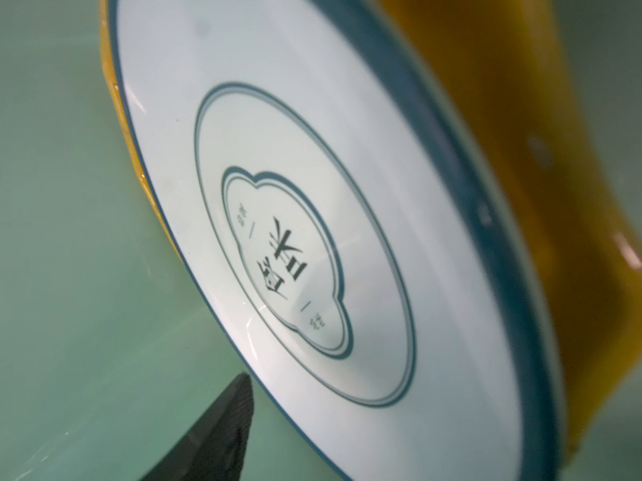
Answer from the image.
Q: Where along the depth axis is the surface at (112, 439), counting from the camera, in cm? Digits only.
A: 15.4
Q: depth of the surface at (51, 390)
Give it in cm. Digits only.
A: 15.4
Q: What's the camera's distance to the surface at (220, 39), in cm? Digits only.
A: 6.5
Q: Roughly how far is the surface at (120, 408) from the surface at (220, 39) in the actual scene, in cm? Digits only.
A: 19.1
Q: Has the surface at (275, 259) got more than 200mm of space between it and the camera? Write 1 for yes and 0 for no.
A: 0
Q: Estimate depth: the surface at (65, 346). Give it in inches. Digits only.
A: 6.1
